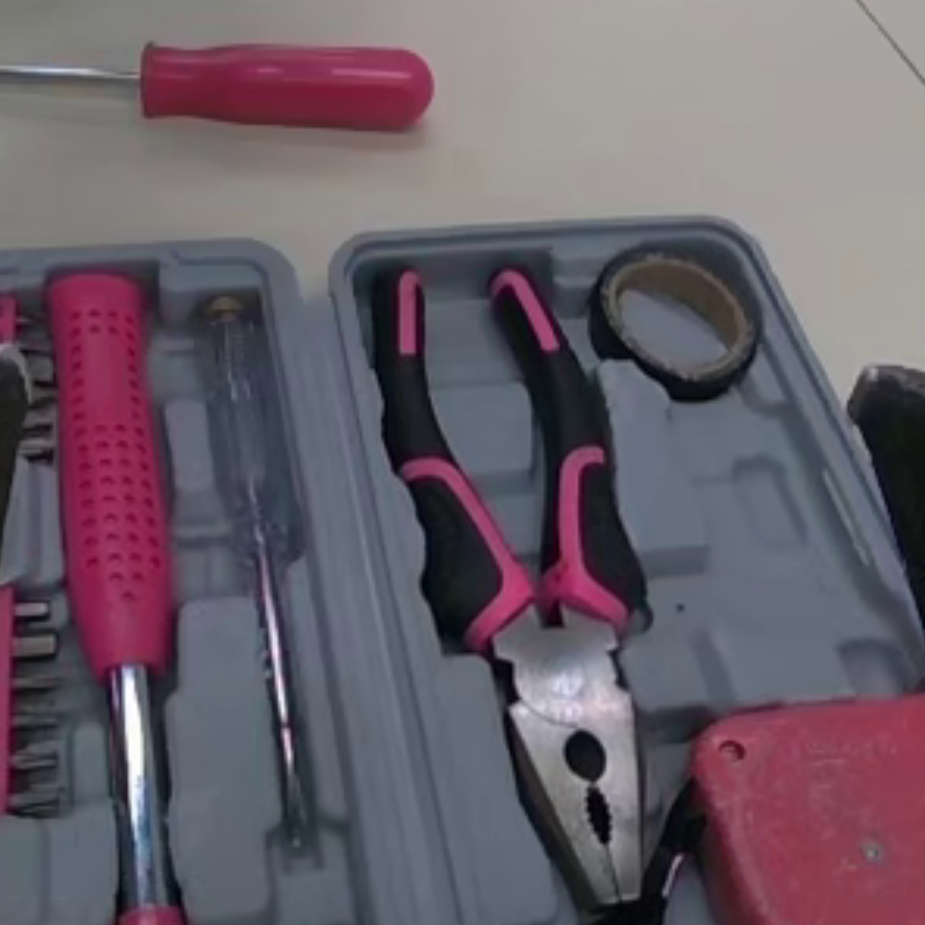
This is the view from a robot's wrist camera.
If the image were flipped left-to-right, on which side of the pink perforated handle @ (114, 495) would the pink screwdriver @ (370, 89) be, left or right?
left
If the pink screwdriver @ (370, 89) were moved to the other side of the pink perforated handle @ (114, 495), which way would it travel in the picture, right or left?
left
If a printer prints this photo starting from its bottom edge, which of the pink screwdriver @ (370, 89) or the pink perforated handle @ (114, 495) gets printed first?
the pink perforated handle
